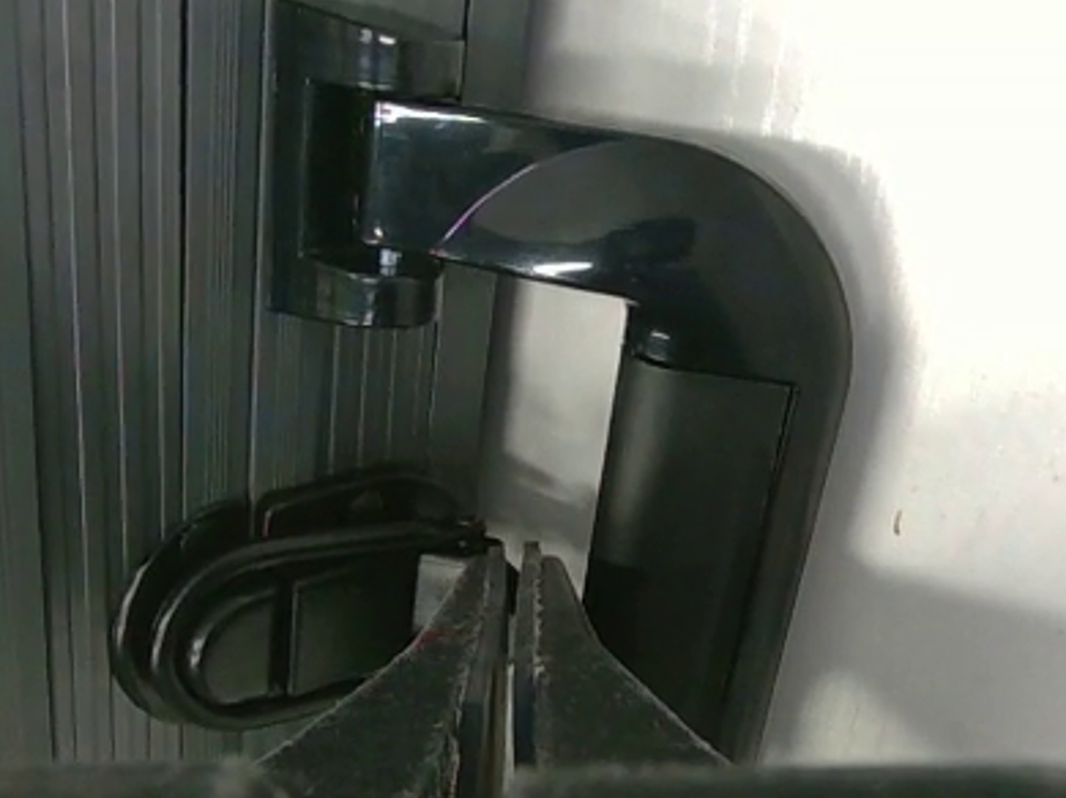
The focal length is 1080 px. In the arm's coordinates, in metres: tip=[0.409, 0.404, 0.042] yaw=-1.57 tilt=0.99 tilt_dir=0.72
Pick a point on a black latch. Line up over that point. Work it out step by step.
Black latch: pixel (271, 599)
Where the gripper would land: (582, 562)
Offset right in the image ~ -0.032 m
Offset up in the image ~ -0.005 m
Image right, in the arm's axes = (cos(yaw), sin(yaw)) = (cos(-1.57), sin(-1.57)) = (0.001, -1.000)
Image up, in the arm's axes = (-sin(yaw), cos(yaw)) = (1.000, 0.001)
Move = offset right * image right + offset up * image up = -0.032 * (0.001, -1.000) + (-0.005) * (1.000, 0.001) = (-0.005, 0.032) m
New position = tip + move = (0.409, 0.404) + (-0.005, 0.032) = (0.404, 0.436) m
Distance to move = sqrt((-0.005)**2 + 0.032**2) = 0.032 m
Lined up before the move (within 0.02 m)? 0.032 >= 0.02, so no
